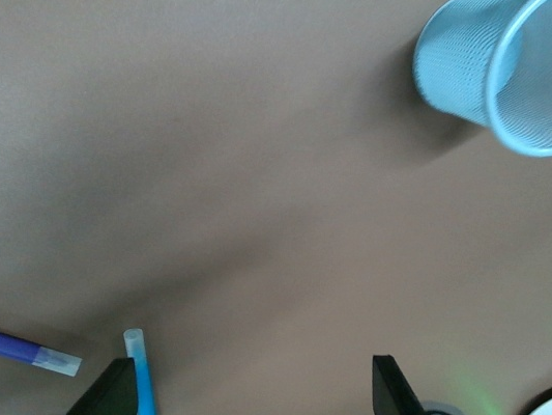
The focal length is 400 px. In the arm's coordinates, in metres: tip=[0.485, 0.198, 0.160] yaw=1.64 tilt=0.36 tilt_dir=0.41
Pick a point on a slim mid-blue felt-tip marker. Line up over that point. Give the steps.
Slim mid-blue felt-tip marker: at (135, 340)
Where the gripper would land: (237, 203)
Offset right in the picture ≈ -0.097 m
Offset up in the picture ≈ -0.121 m
Picture right, in the arm's axes = (cos(yaw), sin(yaw)) = (cos(1.64), sin(1.64)) = (-0.069, 0.998)
Picture up, in the arm's axes = (-sin(yaw), cos(yaw)) = (-0.998, -0.069)
Move = offset right × picture right + offset up × picture up = -0.097 × (-0.069, 0.998) + (-0.121) × (-0.998, -0.069) = (0.127, -0.088) m
New position = tip + move = (0.485, 0.198) + (0.127, -0.088) = (0.612, 0.110) m
Distance to move = √(0.127² + (-0.088)²) = 0.155 m
Lined up already (within 0.02 m)? 0.155 ≥ 0.02, so no
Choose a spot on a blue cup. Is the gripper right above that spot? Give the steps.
Blue cup: at (514, 62)
Where the gripper would land: (237, 203)
Offset right in the picture ≈ 0.197 m
Offset up in the picture ≈ 0.099 m
Picture right, in the arm's axes = (cos(yaw), sin(yaw)) = (cos(1.64), sin(1.64)) = (-0.069, 0.998)
Picture up, in the arm's axes = (-sin(yaw), cos(yaw)) = (-0.998, -0.069)
Move = offset right × picture right + offset up × picture up = 0.197 × (-0.069, 0.998) + 0.099 × (-0.998, -0.069) = (-0.112, 0.190) m
New position = tip + move = (0.485, 0.198) + (-0.112, 0.190) = (0.373, 0.388) m
Distance to move = √((-0.112)² + 0.190²) = 0.221 m
Lined up (within 0.02 m)? 0.221 ≥ 0.02, so no
